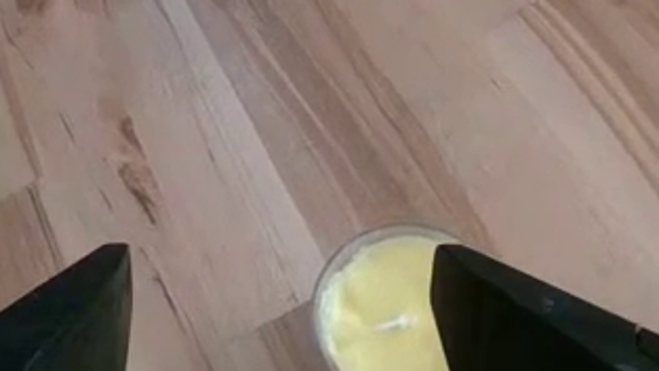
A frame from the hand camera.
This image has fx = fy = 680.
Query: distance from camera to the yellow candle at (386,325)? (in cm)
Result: 19.5 centimeters.
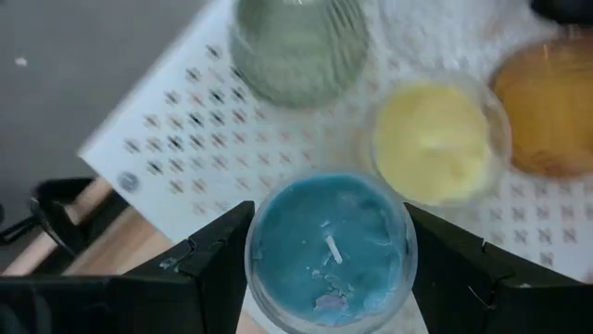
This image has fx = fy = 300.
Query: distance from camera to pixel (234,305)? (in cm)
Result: 8.1 centimeters.
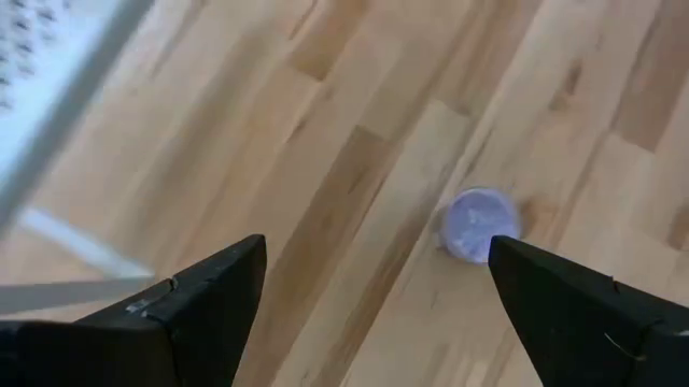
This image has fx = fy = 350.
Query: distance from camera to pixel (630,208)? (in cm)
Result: 27.0 centimeters.
